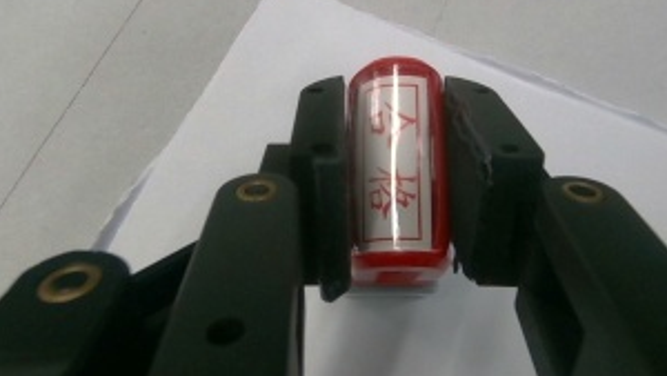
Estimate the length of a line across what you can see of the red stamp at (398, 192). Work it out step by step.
Physical span ≈ 5.1 cm
Edges: (397, 58), (400, 285)
Span in the image = √((400 - 397)² + (285 - 58)²) = 227 px
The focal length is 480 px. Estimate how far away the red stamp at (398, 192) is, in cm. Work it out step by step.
Depth = focal length · physical span / span in the image = 480 · 5.1 / 227 = 10.8 cm
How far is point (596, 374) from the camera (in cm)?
6.1
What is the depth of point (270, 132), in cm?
13.9
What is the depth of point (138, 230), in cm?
12.9
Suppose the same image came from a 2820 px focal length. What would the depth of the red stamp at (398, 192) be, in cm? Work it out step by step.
Depth = focal length · physical span / span in the image = 2820 · 5.1 / 227 = 63.4 cm
